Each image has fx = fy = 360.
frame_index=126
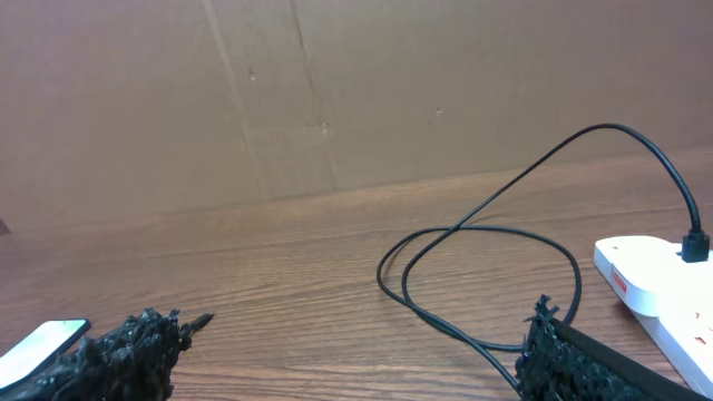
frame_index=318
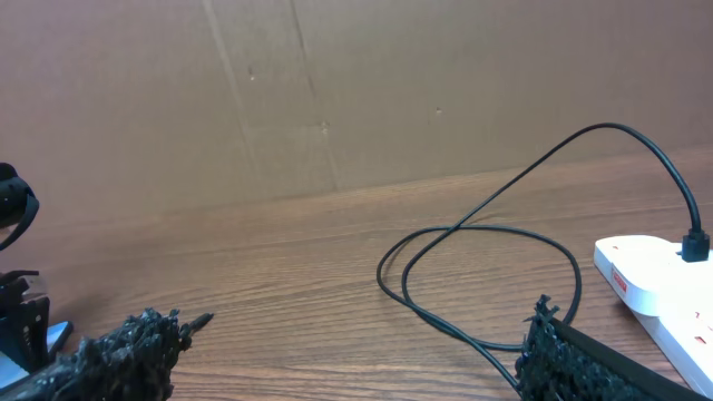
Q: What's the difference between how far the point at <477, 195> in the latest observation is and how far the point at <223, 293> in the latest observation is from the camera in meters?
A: About 0.086 m.
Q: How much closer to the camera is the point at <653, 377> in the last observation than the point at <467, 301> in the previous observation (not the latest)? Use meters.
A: 0.289 m.
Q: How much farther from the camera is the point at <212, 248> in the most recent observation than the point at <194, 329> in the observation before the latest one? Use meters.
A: 0.173 m.
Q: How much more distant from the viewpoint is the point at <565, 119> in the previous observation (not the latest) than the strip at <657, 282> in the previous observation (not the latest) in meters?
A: About 0.289 m.
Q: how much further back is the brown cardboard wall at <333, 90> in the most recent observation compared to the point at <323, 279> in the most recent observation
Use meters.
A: About 0.156 m.
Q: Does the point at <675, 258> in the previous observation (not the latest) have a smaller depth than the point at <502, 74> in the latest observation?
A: Yes.
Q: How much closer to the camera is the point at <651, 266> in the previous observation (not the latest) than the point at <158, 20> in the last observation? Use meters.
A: 0.319 m.
